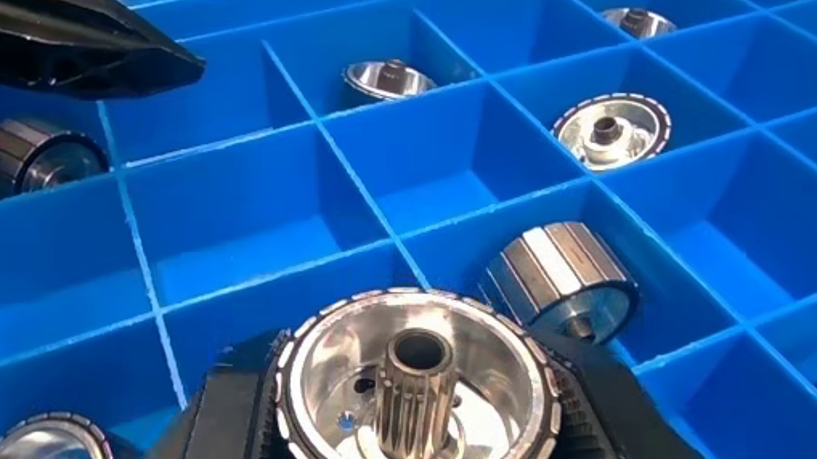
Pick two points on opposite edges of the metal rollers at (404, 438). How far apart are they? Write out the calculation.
Physical size ≈ 3.1 cm
Edges: (284, 438), (554, 438)
Size in the image = 554 - 284 = 270 px
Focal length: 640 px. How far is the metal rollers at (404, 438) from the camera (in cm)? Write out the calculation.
Distance = focal length · physical size / size in the image = 640 · 3.1 / 270 = 7.3 cm
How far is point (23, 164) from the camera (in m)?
0.164
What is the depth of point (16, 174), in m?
0.163
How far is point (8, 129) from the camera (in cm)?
17.0
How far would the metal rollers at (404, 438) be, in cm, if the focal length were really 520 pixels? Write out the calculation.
Distance = focal length · physical size / size in the image = 520 · 3.1 / 270 = 6.0 cm
